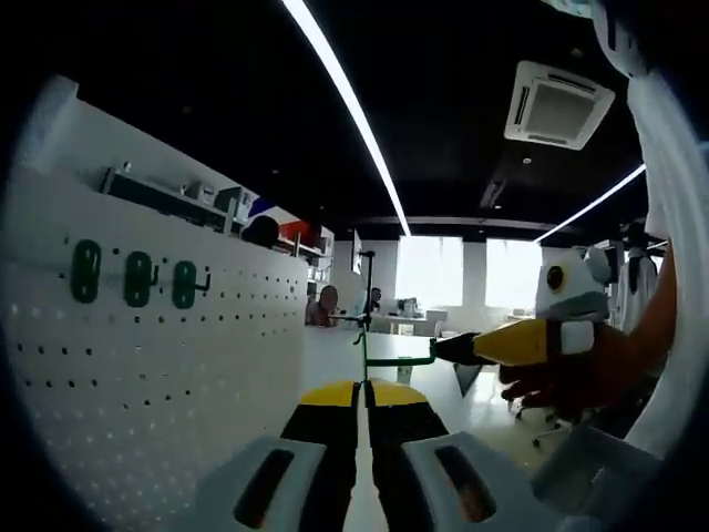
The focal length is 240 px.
farther from camera: the white table seen at column 332, row 355 or the white perforated mounting plate seen at column 167, row 366?
(1) the white perforated mounting plate
(2) the white table
Answer: 2
farther from camera: the surface at column 393, row 407 or the surface at column 482, row 205?
(1) the surface at column 482, row 205
(2) the surface at column 393, row 407
Answer: 1
farther from camera: the surface at column 211, row 254 or the surface at column 465, row 155?
(1) the surface at column 465, row 155
(2) the surface at column 211, row 254
Answer: 1
